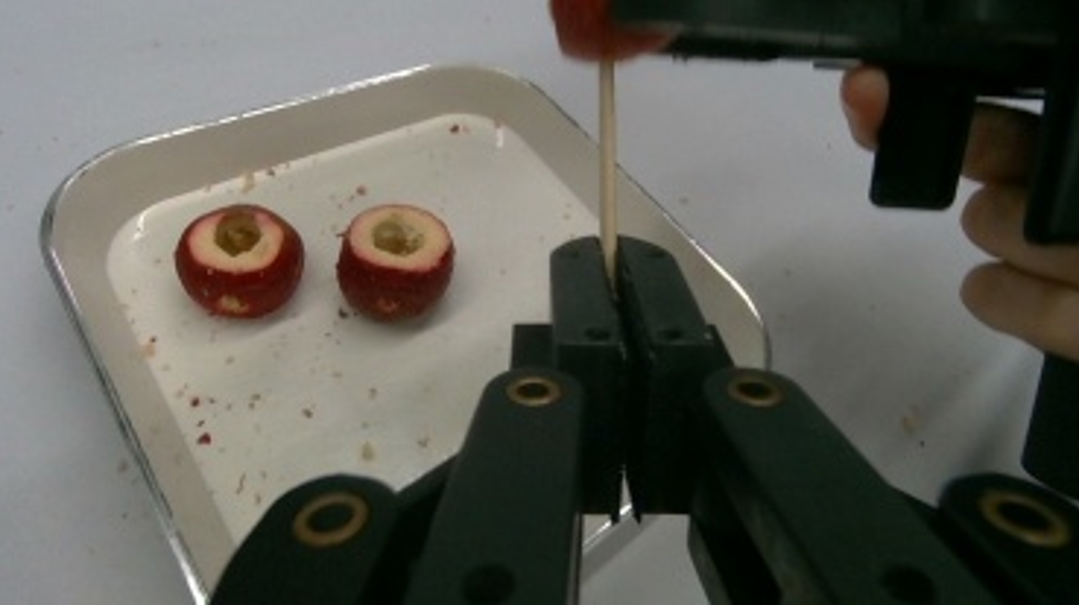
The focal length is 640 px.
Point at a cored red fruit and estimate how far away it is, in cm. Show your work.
Pixel: (241, 246)
Endpoints: (239, 206), (239, 317)
Size in the image = 317 - 206 = 111 px
Real size ≈ 2.8 cm
Depth = focal length * real size / size in the image = 640 * 2.8 / 111 = 16.1 cm
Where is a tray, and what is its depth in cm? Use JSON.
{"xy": [276, 401], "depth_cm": 15.1}
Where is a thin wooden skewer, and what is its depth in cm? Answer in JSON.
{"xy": [606, 62], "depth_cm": 9.7}
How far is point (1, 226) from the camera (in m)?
0.165
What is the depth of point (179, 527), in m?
0.117
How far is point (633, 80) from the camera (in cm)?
27.8
